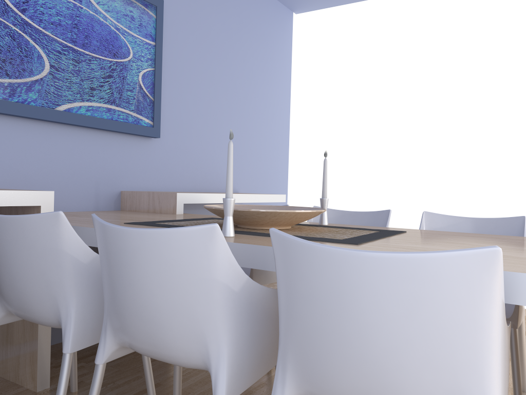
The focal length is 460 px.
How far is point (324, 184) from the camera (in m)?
2.102
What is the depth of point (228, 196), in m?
1.454
